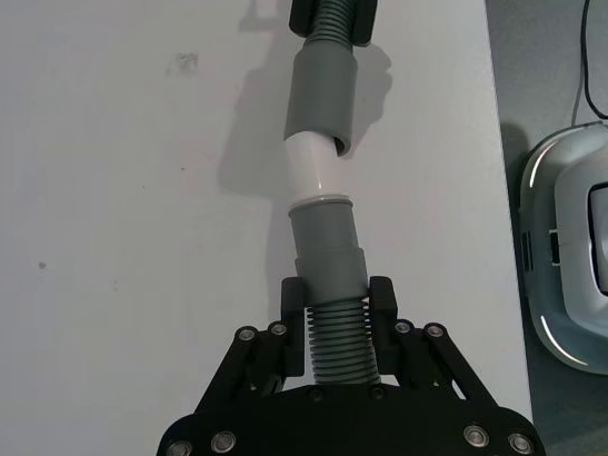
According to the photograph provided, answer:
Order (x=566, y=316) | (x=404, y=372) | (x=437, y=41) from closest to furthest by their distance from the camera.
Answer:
(x=404, y=372) → (x=437, y=41) → (x=566, y=316)

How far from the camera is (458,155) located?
253 mm

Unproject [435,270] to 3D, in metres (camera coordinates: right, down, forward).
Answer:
(0.077, 0.025, 0.253)

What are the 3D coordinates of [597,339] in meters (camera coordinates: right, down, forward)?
(0.533, 0.203, 0.762)

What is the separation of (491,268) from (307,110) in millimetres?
144

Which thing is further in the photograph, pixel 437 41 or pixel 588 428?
pixel 588 428

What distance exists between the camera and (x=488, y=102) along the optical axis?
24.8 centimetres

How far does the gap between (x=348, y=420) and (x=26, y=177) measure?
0.29 metres

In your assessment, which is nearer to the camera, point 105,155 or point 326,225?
point 326,225

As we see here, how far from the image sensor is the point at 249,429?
0.11 meters

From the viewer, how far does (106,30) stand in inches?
11.54

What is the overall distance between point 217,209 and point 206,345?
8.7 cm

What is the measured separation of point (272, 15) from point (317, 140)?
0.14 meters

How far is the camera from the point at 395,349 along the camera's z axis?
146 millimetres

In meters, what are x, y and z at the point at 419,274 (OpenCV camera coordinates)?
(0.068, 0.027, 0.254)

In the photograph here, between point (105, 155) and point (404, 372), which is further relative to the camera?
point (105, 155)

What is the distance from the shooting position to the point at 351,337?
0.16 meters

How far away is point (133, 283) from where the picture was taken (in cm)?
28.9

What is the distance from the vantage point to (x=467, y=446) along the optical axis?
0.333 ft

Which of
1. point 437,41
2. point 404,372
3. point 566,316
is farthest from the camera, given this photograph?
point 566,316

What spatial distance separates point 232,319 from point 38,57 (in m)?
0.22

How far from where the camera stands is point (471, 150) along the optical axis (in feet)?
0.82

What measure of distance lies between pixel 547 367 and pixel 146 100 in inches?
34.93
